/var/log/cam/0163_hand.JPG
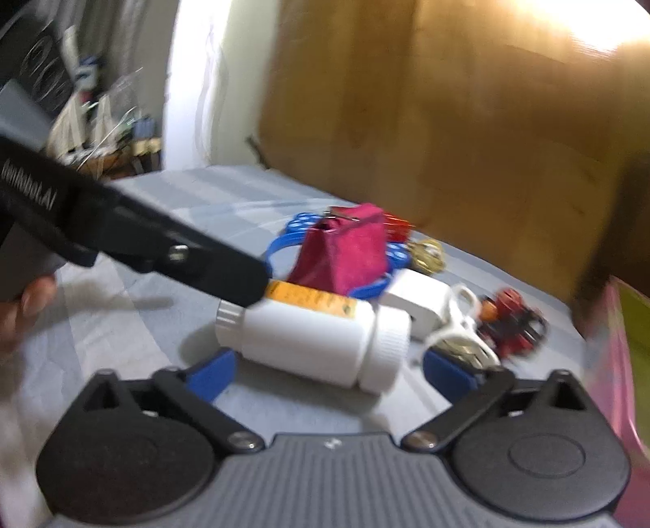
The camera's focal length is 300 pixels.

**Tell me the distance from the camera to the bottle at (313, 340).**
about 5.8 in

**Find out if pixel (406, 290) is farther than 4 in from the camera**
yep

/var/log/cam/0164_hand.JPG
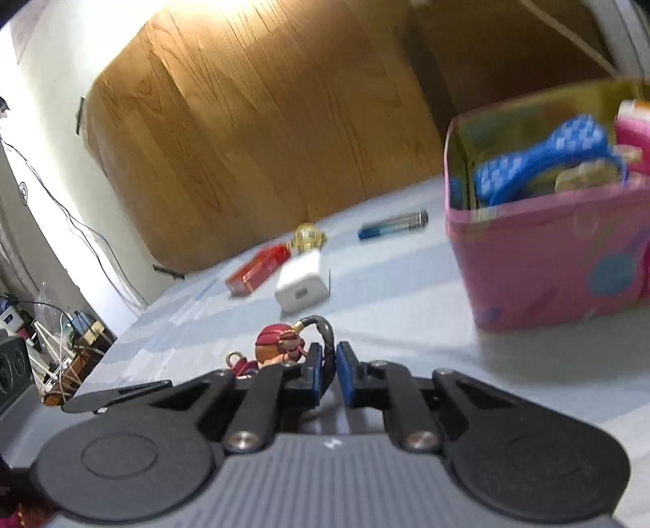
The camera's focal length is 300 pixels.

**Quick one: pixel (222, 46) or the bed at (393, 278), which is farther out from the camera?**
pixel (222, 46)

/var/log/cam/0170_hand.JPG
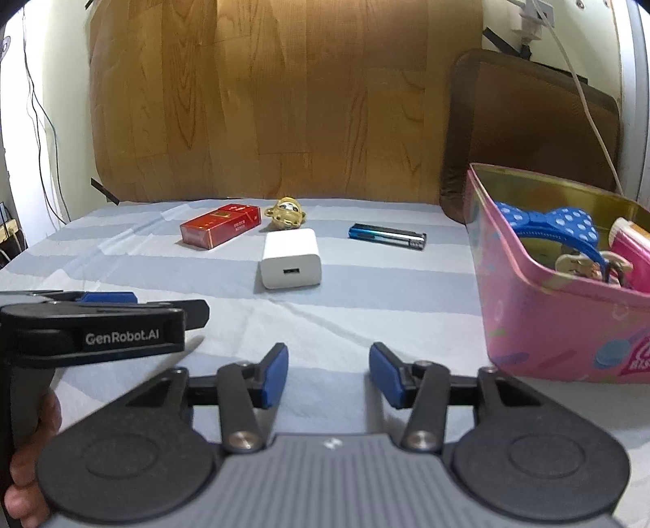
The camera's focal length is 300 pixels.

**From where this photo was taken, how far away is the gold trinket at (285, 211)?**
about 13.3 in

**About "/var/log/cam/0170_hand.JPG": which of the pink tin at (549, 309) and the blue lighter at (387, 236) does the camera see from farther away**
the blue lighter

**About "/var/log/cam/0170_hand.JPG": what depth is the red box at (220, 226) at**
about 12.5 in

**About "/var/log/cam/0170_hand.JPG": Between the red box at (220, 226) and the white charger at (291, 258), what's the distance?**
about 5.3 in

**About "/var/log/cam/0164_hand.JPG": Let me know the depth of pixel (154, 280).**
about 29.8 in

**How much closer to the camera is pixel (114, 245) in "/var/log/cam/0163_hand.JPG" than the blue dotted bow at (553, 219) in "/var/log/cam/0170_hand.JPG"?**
6.2 in

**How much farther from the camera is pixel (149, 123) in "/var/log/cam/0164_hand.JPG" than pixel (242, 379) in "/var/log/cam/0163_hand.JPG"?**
12.2 in

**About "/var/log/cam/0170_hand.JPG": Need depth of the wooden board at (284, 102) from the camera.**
about 16.0 in

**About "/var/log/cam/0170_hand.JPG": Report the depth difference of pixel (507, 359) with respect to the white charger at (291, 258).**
about -3.1 in

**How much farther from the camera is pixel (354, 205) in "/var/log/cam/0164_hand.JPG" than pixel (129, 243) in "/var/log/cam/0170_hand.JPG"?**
6.8 in

